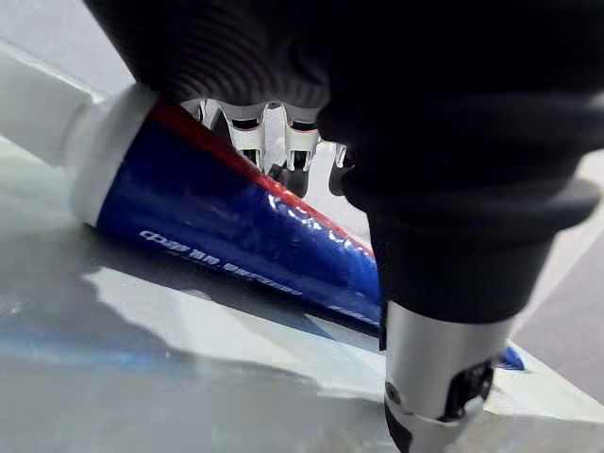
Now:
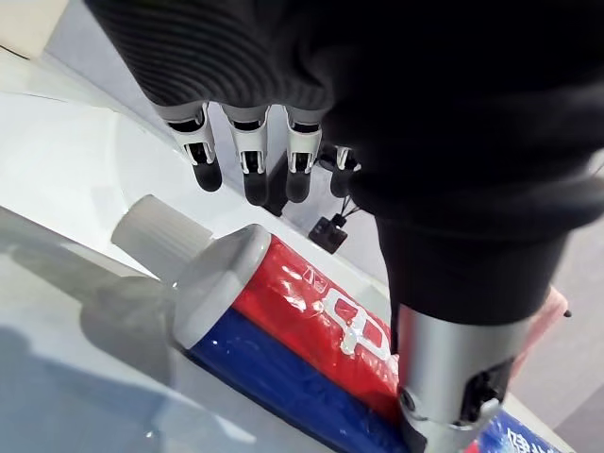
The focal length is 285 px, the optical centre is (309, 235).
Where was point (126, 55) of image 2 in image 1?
on the gripper
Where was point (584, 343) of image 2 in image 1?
hidden
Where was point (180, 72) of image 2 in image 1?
on the gripper
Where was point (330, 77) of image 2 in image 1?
on the gripper
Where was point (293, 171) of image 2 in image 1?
on the gripper
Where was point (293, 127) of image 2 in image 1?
on the gripper
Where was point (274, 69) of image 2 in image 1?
on the gripper
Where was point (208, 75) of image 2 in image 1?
on the gripper
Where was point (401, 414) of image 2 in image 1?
on the gripper
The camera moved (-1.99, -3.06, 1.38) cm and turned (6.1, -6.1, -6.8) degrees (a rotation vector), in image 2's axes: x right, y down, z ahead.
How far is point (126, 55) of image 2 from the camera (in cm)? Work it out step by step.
Match in image 1: it moves with the camera, so can't triangulate
Depth by eye ≈ 6.7 cm
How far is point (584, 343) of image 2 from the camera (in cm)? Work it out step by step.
Match in image 1: hidden, so can't triangulate
Depth by eye ≈ 73.7 cm
